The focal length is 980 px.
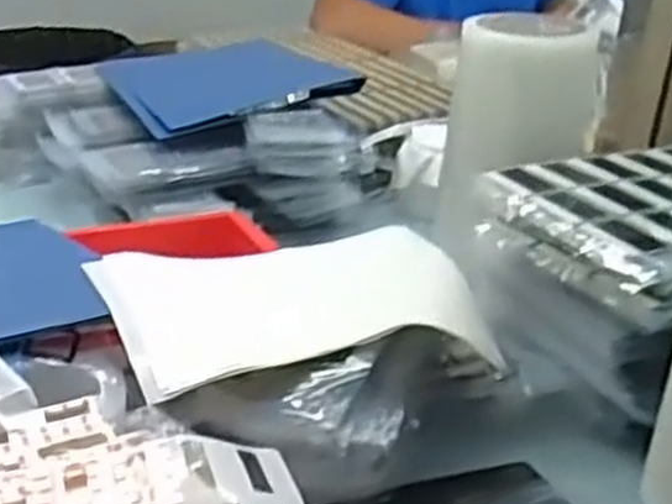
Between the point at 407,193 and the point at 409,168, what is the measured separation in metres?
0.030

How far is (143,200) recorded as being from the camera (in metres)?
1.004

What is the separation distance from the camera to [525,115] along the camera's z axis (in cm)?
100.5

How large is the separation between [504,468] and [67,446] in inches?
13.94

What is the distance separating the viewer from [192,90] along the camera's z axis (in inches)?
46.36

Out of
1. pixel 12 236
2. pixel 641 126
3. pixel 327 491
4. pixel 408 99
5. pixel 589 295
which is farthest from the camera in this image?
pixel 408 99

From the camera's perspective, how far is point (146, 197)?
39.46 inches

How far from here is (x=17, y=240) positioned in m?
0.857

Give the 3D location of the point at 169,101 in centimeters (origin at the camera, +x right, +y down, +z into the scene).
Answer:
(-19.8, -17.8, 114.5)

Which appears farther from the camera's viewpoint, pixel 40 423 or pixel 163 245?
pixel 163 245

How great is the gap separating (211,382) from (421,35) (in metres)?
1.340

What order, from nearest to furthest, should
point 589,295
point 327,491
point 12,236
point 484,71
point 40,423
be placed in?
point 40,423 < point 327,491 < point 589,295 < point 12,236 < point 484,71

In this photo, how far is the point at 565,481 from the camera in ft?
2.438

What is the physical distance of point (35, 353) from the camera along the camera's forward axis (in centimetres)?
64.6

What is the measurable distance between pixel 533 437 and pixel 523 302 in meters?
0.117

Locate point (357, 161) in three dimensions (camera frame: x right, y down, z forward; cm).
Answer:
(2.0, -10.7, 119.1)

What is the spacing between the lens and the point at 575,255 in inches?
29.96

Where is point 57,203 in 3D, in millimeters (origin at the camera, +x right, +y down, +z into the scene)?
(-323, -57, 1098)

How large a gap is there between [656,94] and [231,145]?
44.8cm

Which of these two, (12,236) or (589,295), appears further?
(12,236)

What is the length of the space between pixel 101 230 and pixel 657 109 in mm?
604

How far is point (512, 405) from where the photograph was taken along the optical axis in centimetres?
79.5

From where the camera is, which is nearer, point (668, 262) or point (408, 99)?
point (668, 262)
